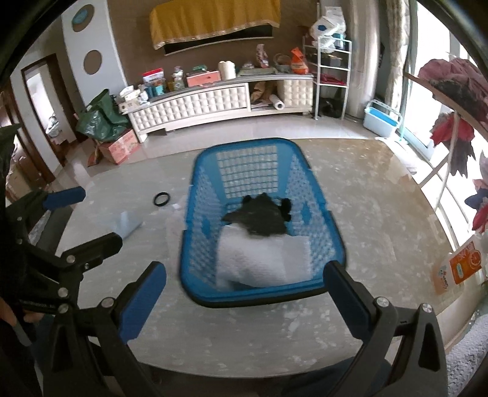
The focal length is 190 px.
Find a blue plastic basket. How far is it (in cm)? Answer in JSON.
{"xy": [229, 171], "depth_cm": 34.1}
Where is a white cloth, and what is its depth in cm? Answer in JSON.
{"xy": [253, 261], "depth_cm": 21.6}
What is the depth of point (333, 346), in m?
0.196
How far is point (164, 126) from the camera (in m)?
1.460
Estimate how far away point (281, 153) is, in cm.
31.4
